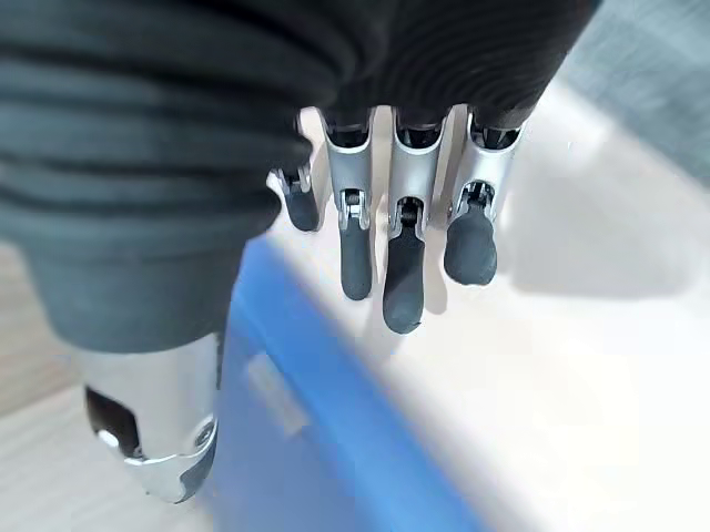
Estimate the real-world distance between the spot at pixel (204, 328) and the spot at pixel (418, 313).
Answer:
About 3.4 inches apart.
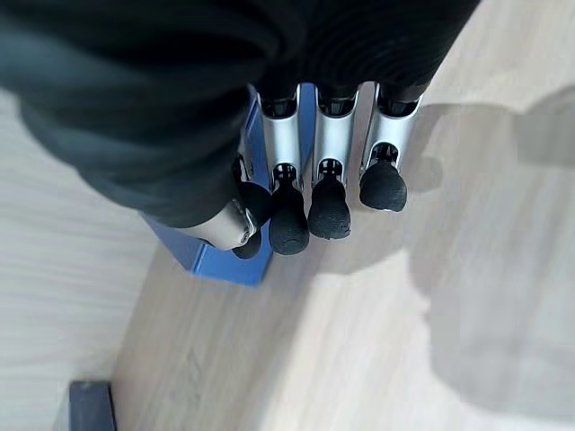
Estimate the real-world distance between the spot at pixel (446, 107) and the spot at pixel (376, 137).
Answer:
About 2.3 inches apart.
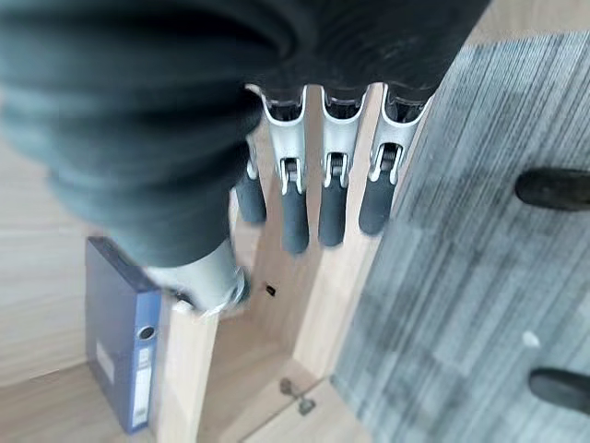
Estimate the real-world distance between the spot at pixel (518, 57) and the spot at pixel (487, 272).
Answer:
About 15.8 inches apart.
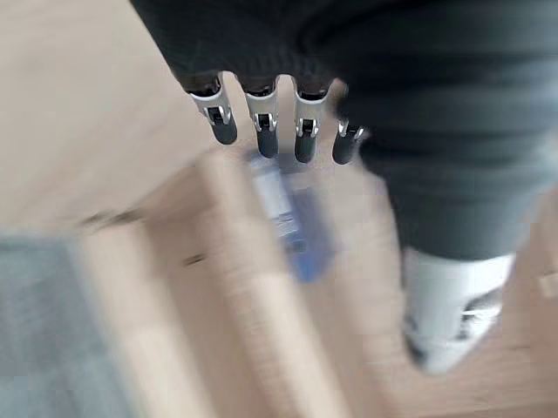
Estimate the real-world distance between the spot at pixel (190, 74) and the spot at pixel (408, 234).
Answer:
About 3.4 inches apart.
